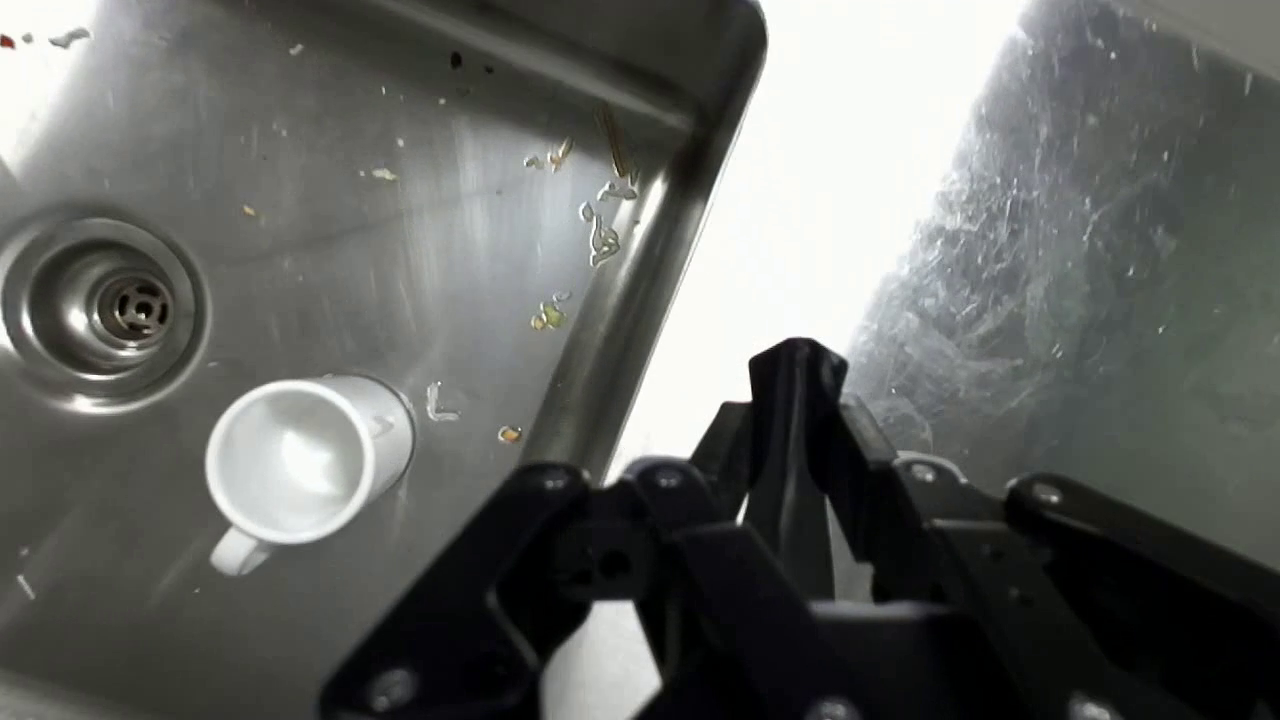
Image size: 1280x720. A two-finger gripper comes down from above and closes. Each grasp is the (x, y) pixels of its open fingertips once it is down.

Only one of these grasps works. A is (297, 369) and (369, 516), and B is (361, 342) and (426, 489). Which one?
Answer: A

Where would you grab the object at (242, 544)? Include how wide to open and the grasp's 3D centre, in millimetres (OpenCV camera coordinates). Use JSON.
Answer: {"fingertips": [[296, 374], [368, 510]], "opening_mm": 90, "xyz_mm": [-184, 48, 431]}

